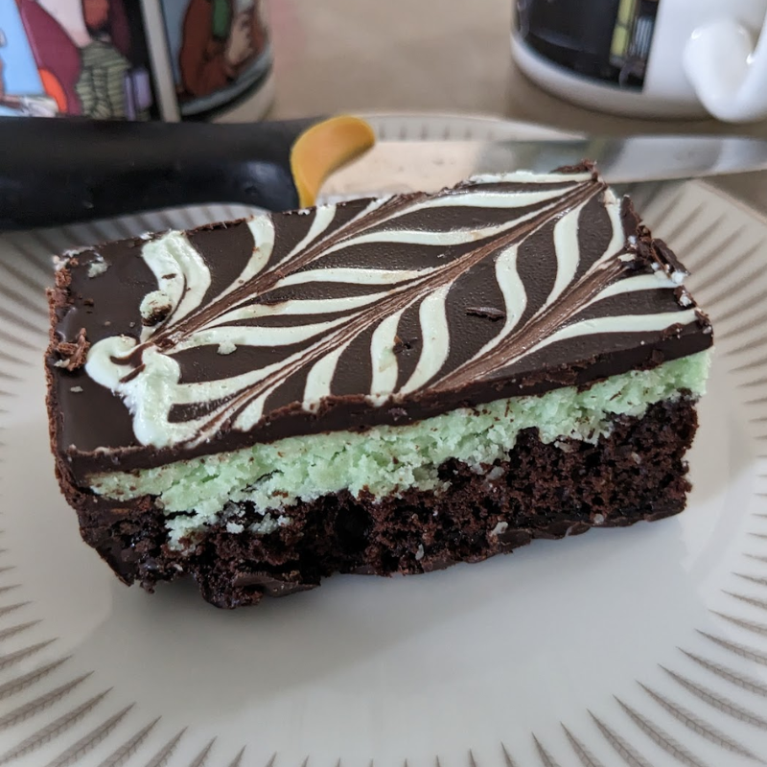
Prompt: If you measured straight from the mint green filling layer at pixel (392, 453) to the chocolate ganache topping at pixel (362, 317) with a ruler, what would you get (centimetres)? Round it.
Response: 2 cm

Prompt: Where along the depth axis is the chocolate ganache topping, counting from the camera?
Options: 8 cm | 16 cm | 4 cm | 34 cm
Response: 16 cm

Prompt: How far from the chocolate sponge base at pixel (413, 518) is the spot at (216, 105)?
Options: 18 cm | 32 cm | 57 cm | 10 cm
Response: 10 cm

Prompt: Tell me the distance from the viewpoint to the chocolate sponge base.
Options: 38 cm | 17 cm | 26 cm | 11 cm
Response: 17 cm

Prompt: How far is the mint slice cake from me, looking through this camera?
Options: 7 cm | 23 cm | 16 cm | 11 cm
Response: 16 cm

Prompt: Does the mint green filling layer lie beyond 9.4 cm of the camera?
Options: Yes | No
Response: Yes

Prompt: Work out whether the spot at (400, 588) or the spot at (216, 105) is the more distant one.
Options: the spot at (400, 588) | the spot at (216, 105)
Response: the spot at (216, 105)

